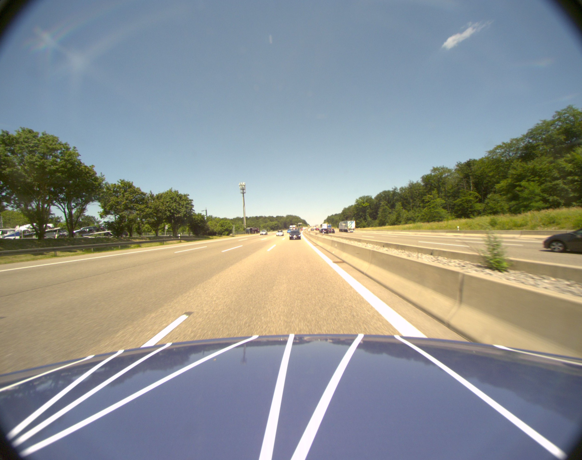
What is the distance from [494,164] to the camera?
65348mm

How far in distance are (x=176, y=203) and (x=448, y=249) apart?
4396 centimetres

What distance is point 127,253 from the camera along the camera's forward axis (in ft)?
57.9

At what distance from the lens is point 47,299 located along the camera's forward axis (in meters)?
5.42

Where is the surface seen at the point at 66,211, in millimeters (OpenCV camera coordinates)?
(-27730, -2549, 25087)

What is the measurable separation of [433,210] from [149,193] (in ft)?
265

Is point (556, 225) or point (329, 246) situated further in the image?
point (556, 225)

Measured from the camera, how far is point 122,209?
3234 cm

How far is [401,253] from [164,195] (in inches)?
1744

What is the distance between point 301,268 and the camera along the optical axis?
859 centimetres

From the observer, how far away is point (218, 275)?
309 inches

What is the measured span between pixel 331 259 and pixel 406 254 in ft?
12.8

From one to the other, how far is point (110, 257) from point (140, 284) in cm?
1137

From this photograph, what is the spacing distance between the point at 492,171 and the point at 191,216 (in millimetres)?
92201

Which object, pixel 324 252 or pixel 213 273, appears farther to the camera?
pixel 324 252

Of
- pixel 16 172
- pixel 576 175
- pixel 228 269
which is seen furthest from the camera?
pixel 576 175

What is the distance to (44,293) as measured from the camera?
19.3 feet

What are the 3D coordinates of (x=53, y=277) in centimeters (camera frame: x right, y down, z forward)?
(-963, 181, 824)

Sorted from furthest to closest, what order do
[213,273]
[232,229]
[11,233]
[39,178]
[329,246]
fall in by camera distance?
[232,229], [11,233], [39,178], [329,246], [213,273]

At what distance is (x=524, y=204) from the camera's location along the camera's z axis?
33161 millimetres

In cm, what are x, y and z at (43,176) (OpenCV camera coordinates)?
(-2452, -549, 2014)

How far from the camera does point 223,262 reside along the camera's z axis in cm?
1100

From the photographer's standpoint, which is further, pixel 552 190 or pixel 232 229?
pixel 232 229
